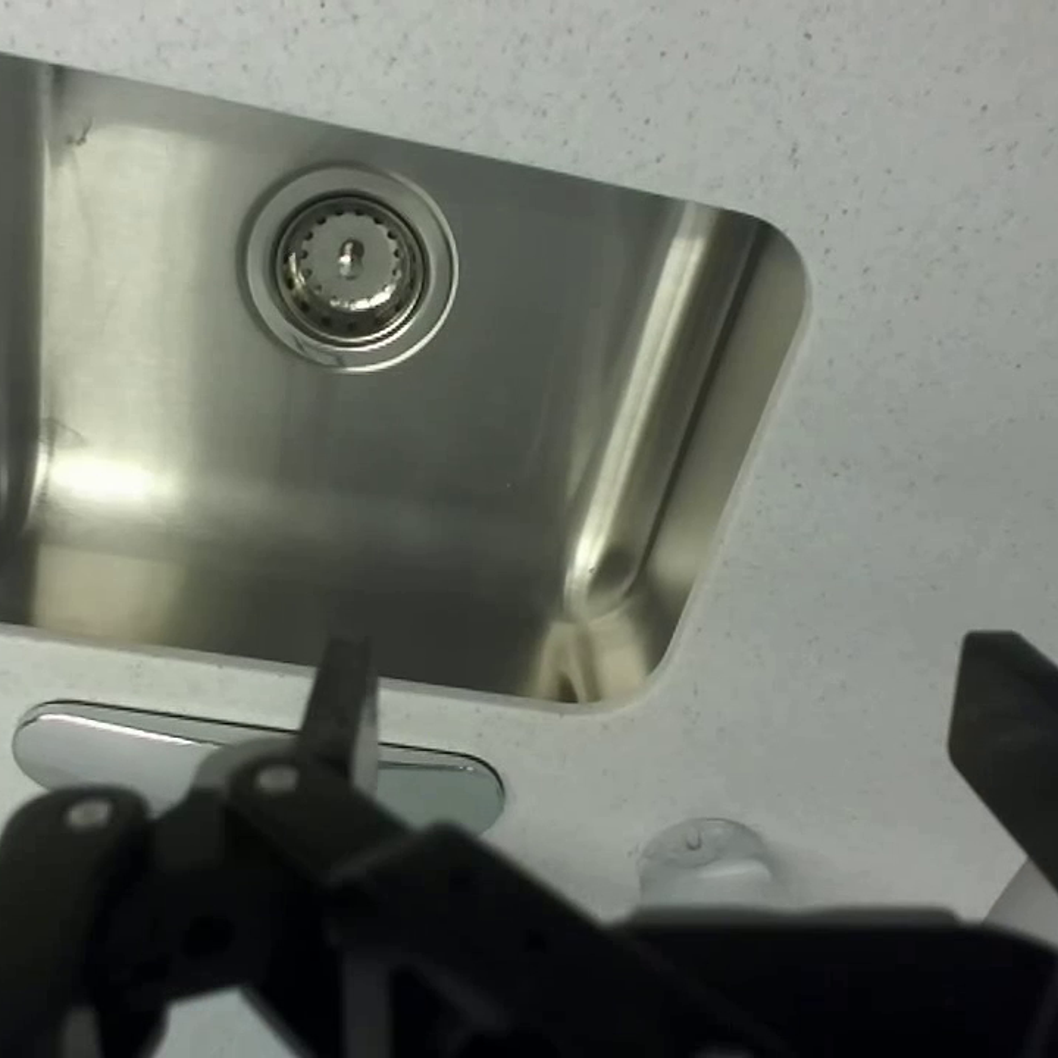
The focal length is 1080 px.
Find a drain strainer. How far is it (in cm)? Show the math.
Pixel: (347, 247)
Endpoints: (249, 243), (452, 294)
Span in pixels = √((452 - 249)² + (294 - 243)²) = 209 px
Actual span ≈ 11.6 cm
Depth = focal length × actual span / span in pixels = 1080 × 11.6 / 209 = 59.9 cm
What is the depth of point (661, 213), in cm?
58.5
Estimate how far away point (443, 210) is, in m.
0.59
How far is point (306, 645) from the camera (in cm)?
58.8
